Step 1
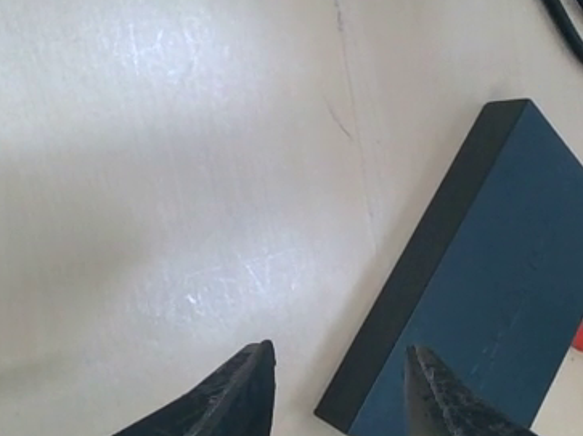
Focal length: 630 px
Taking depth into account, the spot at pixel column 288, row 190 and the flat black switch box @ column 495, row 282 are 98 mm apart.
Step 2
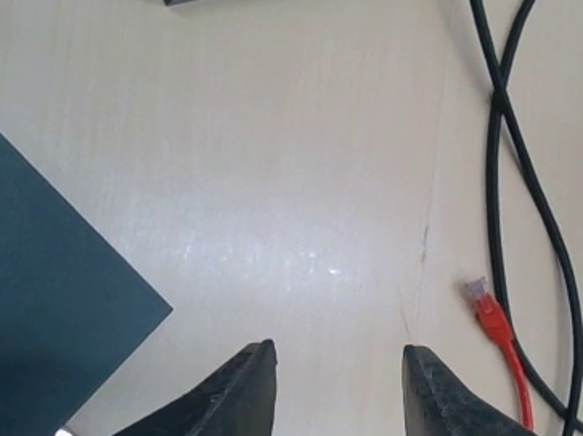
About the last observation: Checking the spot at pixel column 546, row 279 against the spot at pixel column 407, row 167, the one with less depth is the spot at pixel column 407, row 167.
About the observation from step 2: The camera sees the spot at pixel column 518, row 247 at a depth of 360 mm.
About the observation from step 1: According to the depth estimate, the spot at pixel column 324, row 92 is 242 mm from the camera.
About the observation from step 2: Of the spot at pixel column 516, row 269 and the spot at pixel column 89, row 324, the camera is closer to the spot at pixel column 89, row 324.
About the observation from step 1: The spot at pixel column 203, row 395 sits 109 mm from the camera.
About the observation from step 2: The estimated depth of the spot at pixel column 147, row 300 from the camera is 220 mm.
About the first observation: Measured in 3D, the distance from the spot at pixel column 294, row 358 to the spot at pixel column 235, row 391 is 135 mm.
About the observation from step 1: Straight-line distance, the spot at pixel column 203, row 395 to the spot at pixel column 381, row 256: 159 mm.
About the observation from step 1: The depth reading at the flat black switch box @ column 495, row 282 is 260 mm.
